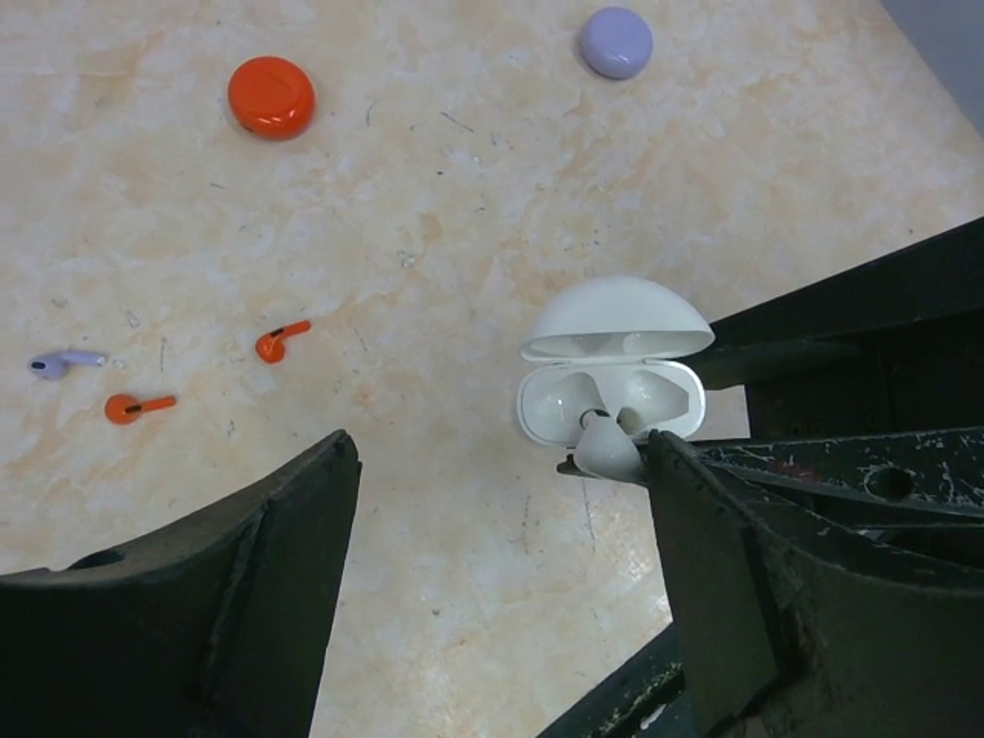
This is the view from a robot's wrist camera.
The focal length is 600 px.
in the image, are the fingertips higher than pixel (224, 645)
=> yes
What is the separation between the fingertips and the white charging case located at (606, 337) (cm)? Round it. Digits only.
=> 4
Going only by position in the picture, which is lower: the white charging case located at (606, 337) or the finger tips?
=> the finger tips
